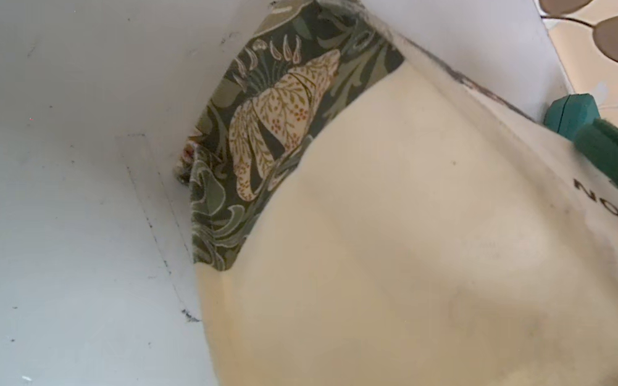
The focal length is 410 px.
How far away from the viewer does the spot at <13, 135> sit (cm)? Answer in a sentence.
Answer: From the viewpoint of this photo, the spot at <13, 135> is 20.0cm away.
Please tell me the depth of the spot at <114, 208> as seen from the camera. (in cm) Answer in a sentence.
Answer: The spot at <114, 208> sits 21.5cm from the camera.
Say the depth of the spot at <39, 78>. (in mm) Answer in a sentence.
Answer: Along the camera's viewing axis, the spot at <39, 78> is 206mm out.
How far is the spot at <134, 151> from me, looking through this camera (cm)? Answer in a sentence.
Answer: Seen from the camera, the spot at <134, 151> lies at a depth of 22.2cm.
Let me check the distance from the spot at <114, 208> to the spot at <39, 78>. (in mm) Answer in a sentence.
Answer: The spot at <39, 78> lies at a distance from the spot at <114, 208> of about 53mm.
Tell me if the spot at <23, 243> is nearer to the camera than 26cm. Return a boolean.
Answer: true
